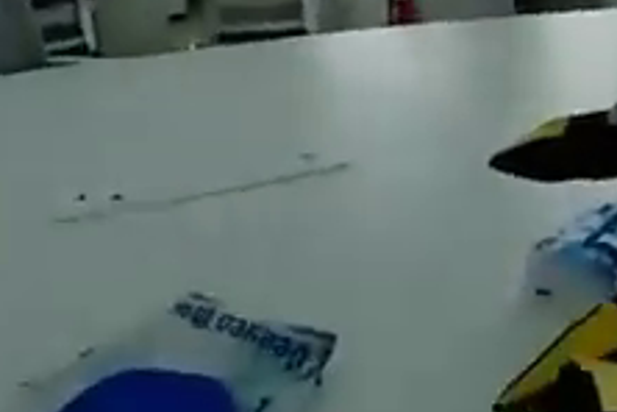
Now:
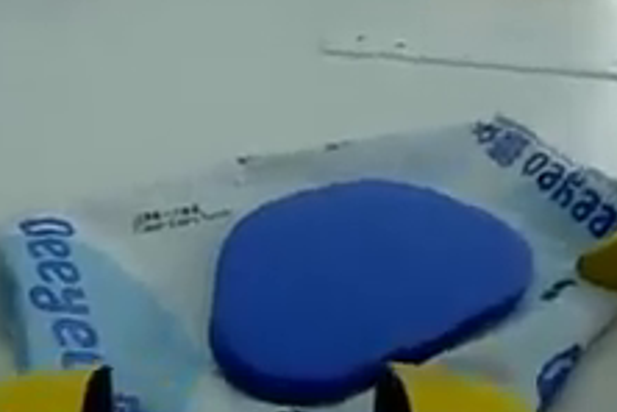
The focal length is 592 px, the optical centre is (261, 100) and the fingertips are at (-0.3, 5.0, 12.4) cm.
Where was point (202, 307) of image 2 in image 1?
out of view
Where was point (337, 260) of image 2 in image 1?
out of view
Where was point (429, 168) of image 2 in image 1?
[154, 349]
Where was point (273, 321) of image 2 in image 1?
out of view
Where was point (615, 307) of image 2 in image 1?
out of view
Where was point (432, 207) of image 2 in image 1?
[161, 382]
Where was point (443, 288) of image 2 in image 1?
out of view
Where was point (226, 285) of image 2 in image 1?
out of view
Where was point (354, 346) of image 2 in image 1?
out of view
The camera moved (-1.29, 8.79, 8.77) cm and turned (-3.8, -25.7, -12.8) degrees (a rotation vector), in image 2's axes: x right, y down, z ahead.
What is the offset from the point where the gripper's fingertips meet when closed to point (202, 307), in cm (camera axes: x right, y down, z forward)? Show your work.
In image 1: out of view, so can't triangulate
Depth ~ 15.3 cm
Right of the camera ~ -1.6 cm
Down from the camera ~ 5.6 cm
Offset = (right, down, depth) - fingertips = (-1.6, 5.6, 15.3) - (-0.3, 5.0, 12.4) = (-1.3, 0.6, 2.9) cm
If I closed now, would that point be between the fingertips? no
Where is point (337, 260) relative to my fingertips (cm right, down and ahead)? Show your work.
In image 1: out of view, so can't triangulate
Depth ~ 16.9 cm
Right of the camera ~ 2.3 cm
Down from the camera ~ 4.7 cm
Offset = (right, down, depth) - fingertips = (2.3, 4.7, 16.9) - (-0.3, 5.0, 12.4) = (2.6, -0.3, 4.5) cm
If I closed now, would that point be between the fingertips? no
